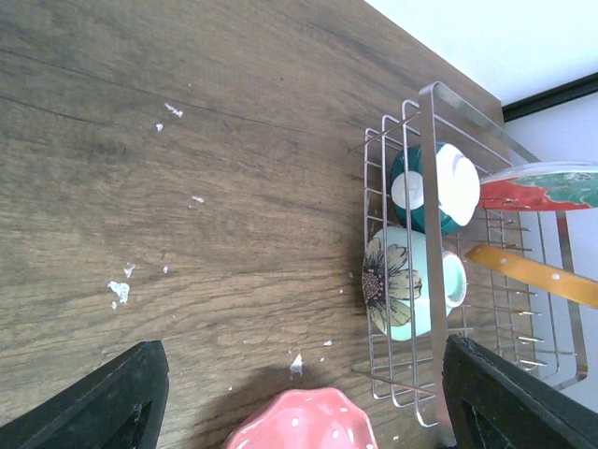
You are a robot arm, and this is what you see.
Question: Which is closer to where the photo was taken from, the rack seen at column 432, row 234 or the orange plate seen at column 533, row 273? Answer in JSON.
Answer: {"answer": "rack"}

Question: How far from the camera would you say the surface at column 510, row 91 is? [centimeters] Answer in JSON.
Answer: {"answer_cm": 75.1}

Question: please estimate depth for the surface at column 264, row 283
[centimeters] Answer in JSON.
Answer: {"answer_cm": 31.3}

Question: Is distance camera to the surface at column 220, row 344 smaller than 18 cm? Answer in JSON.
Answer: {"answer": false}

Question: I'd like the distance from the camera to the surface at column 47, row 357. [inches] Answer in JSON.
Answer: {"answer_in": 8.1}

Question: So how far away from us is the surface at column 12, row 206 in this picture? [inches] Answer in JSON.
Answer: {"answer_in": 8.1}

